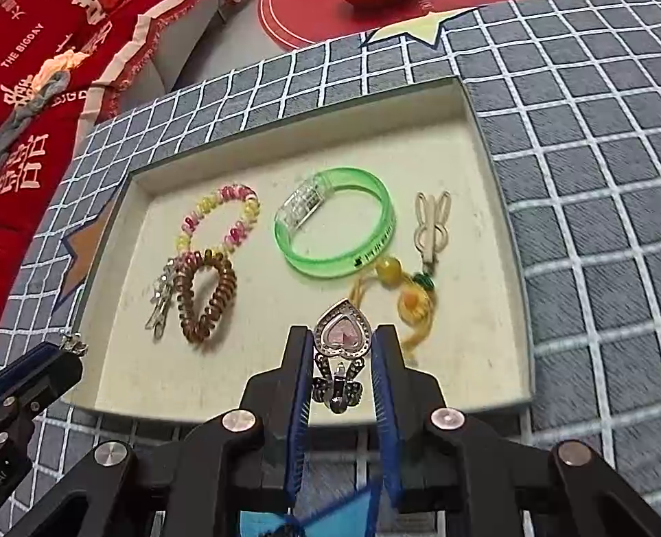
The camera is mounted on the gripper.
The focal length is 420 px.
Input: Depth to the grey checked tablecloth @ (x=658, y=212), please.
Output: Looks like 7.4 inches.
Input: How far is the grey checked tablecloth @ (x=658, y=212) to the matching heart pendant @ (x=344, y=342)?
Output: ~7.9 inches
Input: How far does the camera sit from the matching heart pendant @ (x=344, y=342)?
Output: It's roughly 5.1 inches from the lens.
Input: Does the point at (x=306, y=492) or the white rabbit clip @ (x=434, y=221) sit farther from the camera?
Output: Looks like the white rabbit clip @ (x=434, y=221).
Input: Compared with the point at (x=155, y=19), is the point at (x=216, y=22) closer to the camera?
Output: no
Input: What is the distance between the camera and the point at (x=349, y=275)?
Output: Roughly 9.5 inches from the viewpoint.
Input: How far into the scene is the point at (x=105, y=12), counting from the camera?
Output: The depth is 64.1 inches.
